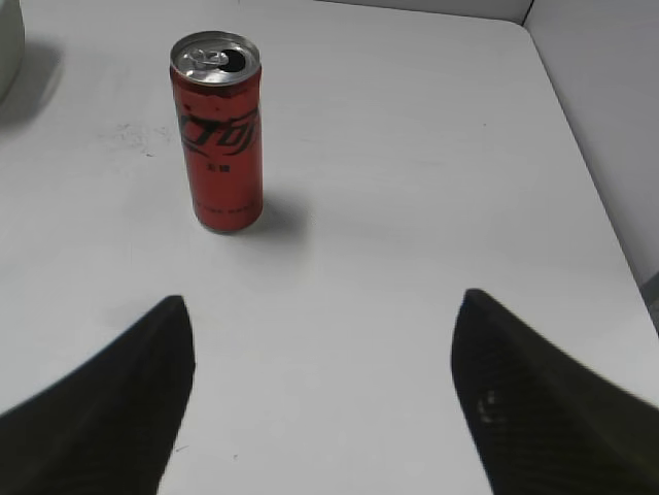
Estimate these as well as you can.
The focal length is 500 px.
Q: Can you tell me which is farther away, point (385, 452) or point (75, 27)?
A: Point (75, 27).
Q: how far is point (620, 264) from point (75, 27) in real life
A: Approx. 581 mm.
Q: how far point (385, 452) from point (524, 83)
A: Approx. 431 mm.
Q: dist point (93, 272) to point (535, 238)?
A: Approx. 341 mm.
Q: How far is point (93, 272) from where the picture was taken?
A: Approx. 359 mm.
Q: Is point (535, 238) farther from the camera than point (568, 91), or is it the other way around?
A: Point (568, 91).
